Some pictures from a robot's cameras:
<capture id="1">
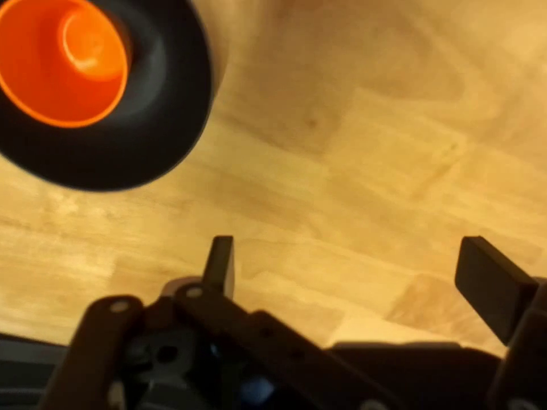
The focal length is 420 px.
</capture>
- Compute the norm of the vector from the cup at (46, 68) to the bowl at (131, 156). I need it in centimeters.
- 8.8 centimeters
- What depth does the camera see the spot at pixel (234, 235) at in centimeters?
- 42.9 centimeters
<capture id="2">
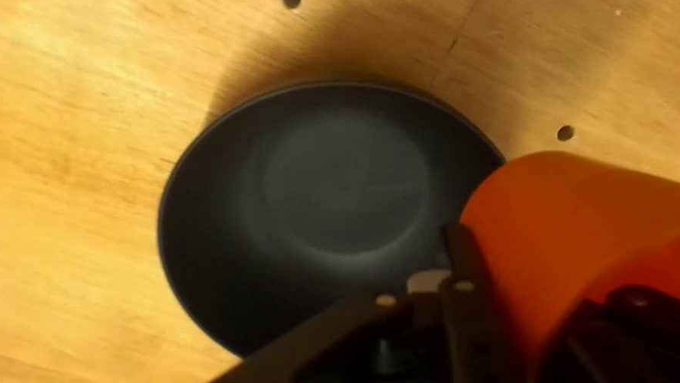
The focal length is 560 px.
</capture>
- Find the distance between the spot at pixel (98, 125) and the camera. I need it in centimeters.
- 30.6 centimeters
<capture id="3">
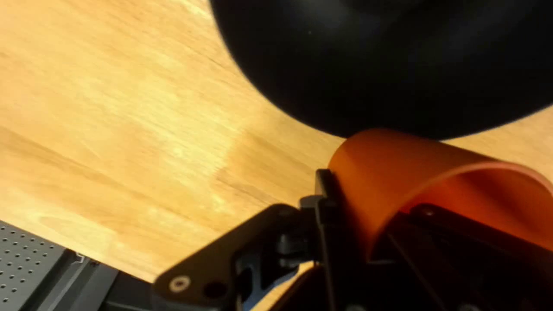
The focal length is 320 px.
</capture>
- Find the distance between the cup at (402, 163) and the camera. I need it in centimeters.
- 12.1 centimeters
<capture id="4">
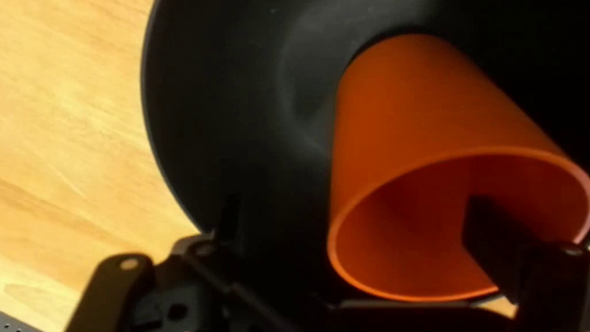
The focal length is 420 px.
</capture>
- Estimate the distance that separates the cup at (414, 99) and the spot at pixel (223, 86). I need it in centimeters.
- 8.6 centimeters
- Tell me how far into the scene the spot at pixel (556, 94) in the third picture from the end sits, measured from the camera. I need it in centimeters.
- 28.7 centimeters
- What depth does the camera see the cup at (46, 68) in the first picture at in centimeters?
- 31.1 centimeters
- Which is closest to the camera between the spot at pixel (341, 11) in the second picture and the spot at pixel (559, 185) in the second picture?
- The spot at pixel (559, 185) in the second picture
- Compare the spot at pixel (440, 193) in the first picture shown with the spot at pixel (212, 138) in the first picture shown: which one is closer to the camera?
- The spot at pixel (212, 138) in the first picture shown
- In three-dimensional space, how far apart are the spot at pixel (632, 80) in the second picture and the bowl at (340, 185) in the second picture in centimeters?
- 16.3 centimeters
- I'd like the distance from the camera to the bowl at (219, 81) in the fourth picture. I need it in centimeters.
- 18.3 centimeters
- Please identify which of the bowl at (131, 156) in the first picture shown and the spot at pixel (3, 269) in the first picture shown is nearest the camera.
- The bowl at (131, 156) in the first picture shown
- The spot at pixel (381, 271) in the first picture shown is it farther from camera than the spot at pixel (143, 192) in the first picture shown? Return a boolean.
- True
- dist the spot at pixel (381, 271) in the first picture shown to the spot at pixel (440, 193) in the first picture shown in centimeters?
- 11.0 centimeters
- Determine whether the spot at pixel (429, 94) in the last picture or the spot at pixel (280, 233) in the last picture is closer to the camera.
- The spot at pixel (429, 94) in the last picture
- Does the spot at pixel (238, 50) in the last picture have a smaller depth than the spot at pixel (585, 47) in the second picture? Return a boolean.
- True
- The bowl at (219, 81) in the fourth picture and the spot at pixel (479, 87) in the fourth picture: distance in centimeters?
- 10.3 centimeters
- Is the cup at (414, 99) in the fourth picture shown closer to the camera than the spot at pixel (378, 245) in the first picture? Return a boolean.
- True
